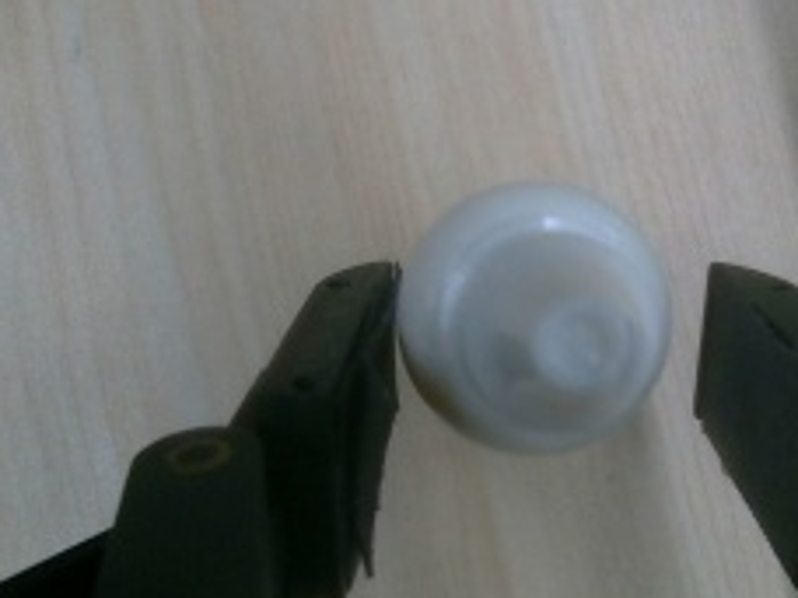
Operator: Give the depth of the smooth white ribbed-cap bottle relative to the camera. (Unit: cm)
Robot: Estimated at 10.3 centimetres.
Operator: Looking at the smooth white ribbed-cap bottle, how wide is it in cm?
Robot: Maybe 3.3 centimetres.
